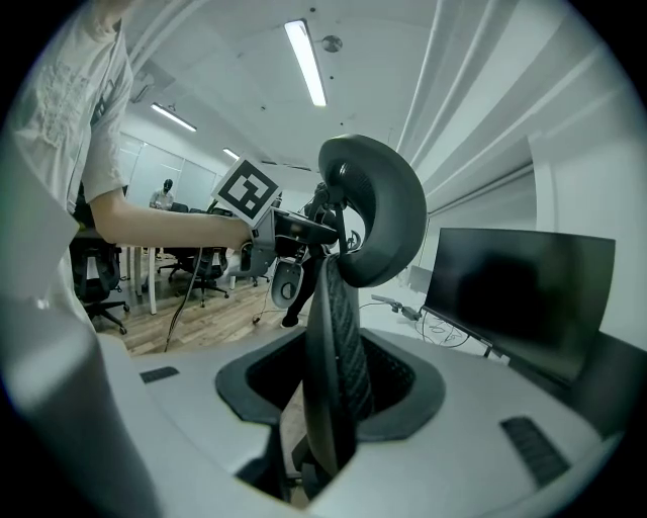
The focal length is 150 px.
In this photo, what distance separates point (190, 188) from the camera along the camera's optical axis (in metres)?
3.124

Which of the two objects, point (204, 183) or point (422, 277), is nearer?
point (422, 277)

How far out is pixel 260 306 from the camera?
71.45 inches

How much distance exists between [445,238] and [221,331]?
1.733m

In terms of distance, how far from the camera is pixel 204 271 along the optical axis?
137.4 centimetres

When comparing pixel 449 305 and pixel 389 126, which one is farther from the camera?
pixel 389 126

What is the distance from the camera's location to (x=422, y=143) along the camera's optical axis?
105.1 centimetres

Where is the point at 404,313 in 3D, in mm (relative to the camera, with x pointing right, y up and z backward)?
(369, -281, -648)

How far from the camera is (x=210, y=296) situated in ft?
5.207

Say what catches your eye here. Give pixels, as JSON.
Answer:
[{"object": "headrest", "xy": [379, 207]}, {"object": "backrest", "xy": [340, 333]}]

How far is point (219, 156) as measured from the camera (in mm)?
3733

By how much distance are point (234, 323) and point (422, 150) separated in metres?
2.417

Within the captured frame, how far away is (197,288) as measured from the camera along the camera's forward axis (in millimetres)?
1626

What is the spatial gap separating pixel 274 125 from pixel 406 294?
160.51 inches

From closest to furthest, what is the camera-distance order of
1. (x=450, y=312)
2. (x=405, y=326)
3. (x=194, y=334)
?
(x=450, y=312), (x=405, y=326), (x=194, y=334)

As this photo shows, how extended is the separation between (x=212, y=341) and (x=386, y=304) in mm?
1357

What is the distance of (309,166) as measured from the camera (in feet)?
14.737

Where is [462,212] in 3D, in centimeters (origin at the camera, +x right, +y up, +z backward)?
(145.8, 43.7, -129.1)
